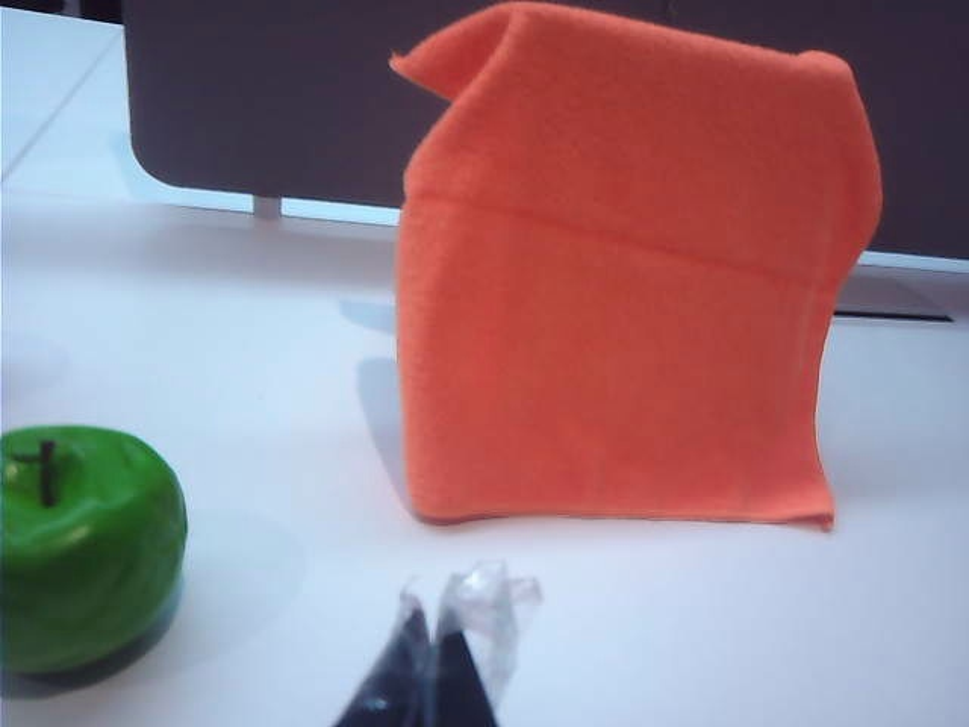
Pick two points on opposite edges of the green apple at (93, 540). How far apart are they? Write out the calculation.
Real span ≈ 8.9 cm
Opposite edges: (93, 427), (93, 682)
Apparent span = 682 − 427 = 255 px
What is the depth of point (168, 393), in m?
0.377
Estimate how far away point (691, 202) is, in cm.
34.5
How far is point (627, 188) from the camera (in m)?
0.331
